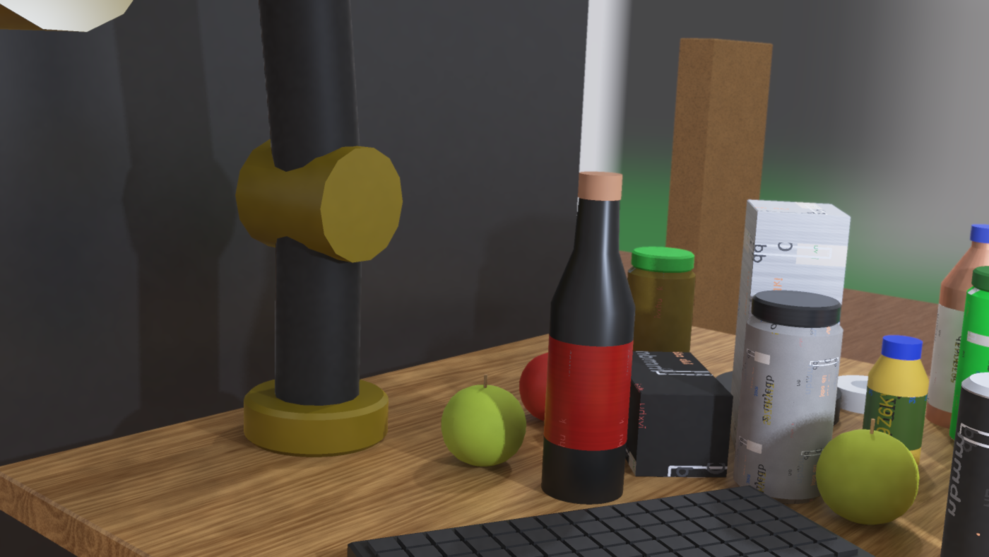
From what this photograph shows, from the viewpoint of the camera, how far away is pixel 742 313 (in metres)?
0.93

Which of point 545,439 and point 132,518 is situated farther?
point 545,439

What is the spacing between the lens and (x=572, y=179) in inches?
57.56

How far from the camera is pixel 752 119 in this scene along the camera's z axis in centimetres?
411.4

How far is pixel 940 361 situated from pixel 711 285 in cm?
308.6

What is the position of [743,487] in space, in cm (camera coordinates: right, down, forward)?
(17.6, 14.7, 79.5)

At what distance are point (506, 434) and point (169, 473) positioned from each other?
0.25 m

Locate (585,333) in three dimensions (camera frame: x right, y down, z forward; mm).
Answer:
(63, 38, 774)

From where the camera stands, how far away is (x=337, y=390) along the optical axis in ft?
2.90

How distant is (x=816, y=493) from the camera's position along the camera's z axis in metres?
0.81

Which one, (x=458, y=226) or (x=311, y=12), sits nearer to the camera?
(x=311, y=12)

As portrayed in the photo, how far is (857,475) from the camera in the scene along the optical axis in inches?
29.75

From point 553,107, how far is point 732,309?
9.663ft

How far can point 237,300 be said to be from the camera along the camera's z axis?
1.09 metres

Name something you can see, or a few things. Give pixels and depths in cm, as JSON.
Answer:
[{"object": "bottle", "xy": [898, 392], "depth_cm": 88.6}]

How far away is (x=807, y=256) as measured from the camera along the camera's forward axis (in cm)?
87.3

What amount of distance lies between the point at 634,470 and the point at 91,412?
479 millimetres
